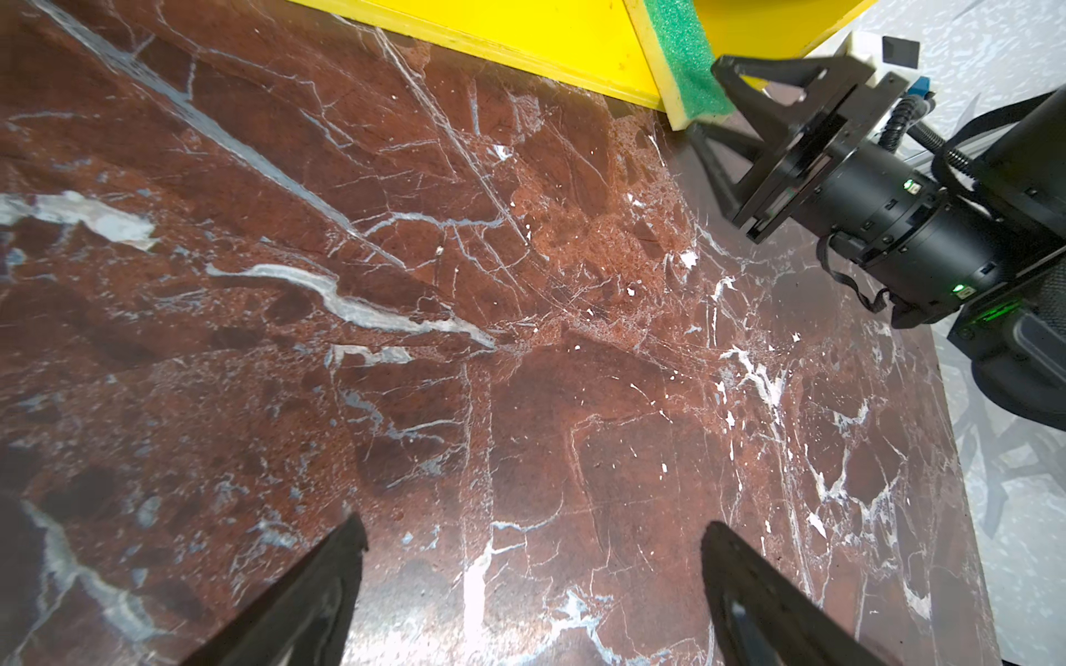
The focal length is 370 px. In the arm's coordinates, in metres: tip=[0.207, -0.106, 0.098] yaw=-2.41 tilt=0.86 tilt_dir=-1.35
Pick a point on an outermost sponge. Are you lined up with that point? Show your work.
Outermost sponge: pixel (672, 35)
Going straight down, the gripper lands at: (425, 498)
Gap right in the picture ~ 0.170 m
Gap up in the picture ~ 0.320 m
Picture right, in the arm's axes = (cos(yaw), sin(yaw)) = (cos(-2.41), sin(-2.41)) = (-0.744, -0.668)
Picture up, in the arm's axes = (-sin(yaw), cos(yaw)) = (0.668, -0.744)
Move = gap right * picture right + gap up * picture up = 0.170 * (-0.744, -0.668) + 0.320 * (0.668, -0.744) = (0.087, -0.352) m
Goal = tip + move = (0.207, -0.106) + (0.087, -0.352) = (0.294, -0.458) m
Length of the move = sqrt(0.087**2 + (-0.352)**2) = 0.363 m
Lined up (within 0.02 m)? 0.363 >= 0.02, so no
